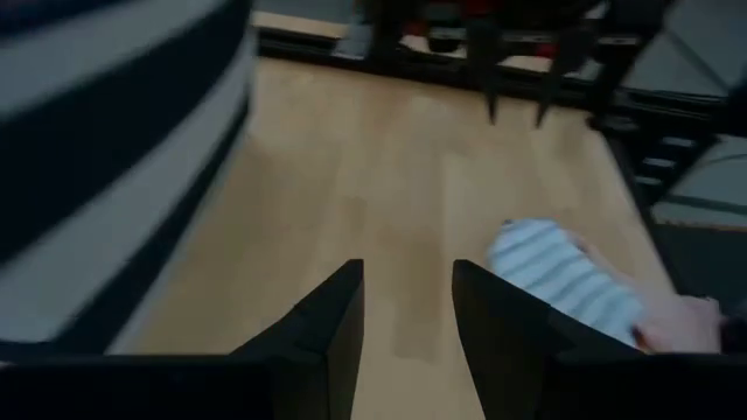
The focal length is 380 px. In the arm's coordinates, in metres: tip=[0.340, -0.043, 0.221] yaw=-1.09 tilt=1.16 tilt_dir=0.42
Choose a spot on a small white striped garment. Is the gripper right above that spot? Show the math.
Small white striped garment: at (538, 260)
Spot straight below the gripper: below the image
Error right in the image ≈ 0.174 m
Error up in the image ≈ 0.172 m
Image right, in the arm's axes = (cos(yaw), sin(yaw)) = (cos(-1.09), sin(-1.09)) = (0.462, -0.887)
Image up, in the arm's axes = (-sin(yaw), cos(yaw)) = (0.887, 0.462)
Move = error right × image right + error up × image up = 0.174 × (0.462, -0.887) + 0.172 × (0.887, 0.462) = (0.233, -0.075) m
Goal = tip + move = (0.340, -0.043) + (0.233, -0.075) = (0.573, -0.118) m
Length of the move = √(0.233² + (-0.075)²) = 0.245 m
Lined up (within 0.02 m)? 0.245 ≥ 0.02, so no
